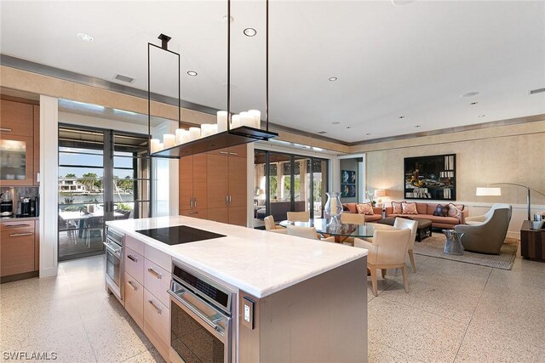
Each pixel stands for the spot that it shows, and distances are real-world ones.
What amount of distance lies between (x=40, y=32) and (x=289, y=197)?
21.5 ft

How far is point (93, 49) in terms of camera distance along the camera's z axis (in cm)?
305

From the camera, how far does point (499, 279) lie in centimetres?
350

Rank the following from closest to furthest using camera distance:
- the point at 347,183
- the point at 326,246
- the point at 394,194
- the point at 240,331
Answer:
1. the point at 240,331
2. the point at 326,246
3. the point at 394,194
4. the point at 347,183

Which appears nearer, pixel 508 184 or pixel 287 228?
pixel 287 228

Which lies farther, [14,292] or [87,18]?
[14,292]

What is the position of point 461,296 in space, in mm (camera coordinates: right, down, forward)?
(2235, 1362, 3010)

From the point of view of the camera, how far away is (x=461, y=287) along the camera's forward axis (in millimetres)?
3248

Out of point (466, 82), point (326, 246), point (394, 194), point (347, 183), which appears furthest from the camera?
point (347, 183)

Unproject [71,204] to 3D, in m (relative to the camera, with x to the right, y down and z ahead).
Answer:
(-3.56, 0.41, 4.49)

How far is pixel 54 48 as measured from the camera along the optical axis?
302cm

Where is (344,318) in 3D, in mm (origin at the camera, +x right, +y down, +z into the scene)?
(427, 813, 1507)

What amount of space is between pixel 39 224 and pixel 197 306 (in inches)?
138

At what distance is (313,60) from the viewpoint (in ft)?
10.8

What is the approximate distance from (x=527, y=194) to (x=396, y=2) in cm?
658

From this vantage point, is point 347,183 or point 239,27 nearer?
point 239,27

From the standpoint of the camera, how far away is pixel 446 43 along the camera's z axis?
2896mm

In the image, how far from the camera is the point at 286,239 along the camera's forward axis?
6.93ft

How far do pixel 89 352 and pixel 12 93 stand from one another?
3473mm

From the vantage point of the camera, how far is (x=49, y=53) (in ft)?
10.2

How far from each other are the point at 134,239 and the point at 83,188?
3.15m

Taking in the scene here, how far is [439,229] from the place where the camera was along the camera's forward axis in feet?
22.6

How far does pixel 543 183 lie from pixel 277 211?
21.3 feet
